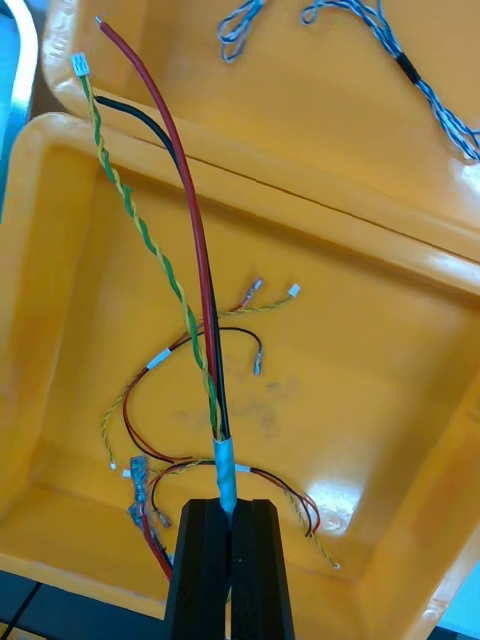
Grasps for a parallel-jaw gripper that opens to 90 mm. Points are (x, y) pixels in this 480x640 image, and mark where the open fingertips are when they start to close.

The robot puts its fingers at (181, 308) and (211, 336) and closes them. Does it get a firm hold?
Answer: Yes

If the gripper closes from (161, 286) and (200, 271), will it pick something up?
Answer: No

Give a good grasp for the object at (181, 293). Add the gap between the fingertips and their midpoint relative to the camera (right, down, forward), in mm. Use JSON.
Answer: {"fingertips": [[160, 323], [220, 304]], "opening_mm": 45, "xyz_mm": [-29, -4, 277]}

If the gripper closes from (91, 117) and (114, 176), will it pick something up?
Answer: No

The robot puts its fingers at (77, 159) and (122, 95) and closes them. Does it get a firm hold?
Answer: No

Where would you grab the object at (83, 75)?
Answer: [[62, 133], [136, 122]]

